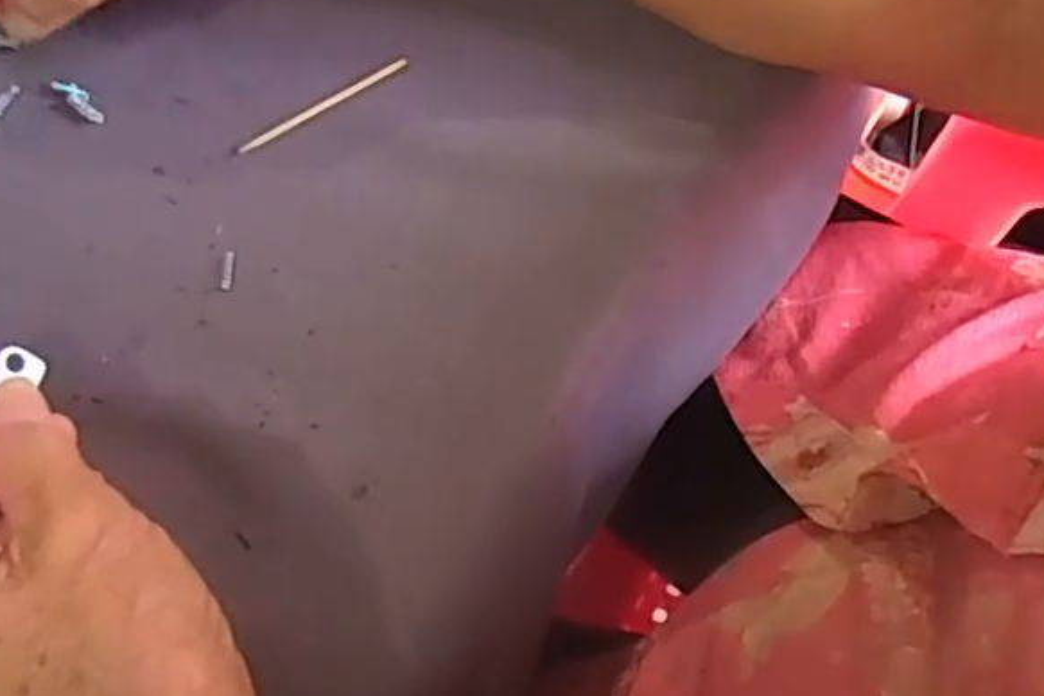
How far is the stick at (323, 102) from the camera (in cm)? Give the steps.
Edges: (235, 154), (408, 60)
Actual size ≈ 6.3 cm
Size in pixels = sqrt((408 - 235)^2 + (154 - 60)^2) = 197 px
Focal length ≈ 1040 px
Distance from the camera = focal length * actual size / size in pixels = 1040 * 6.3 / 197 = 33.3 cm
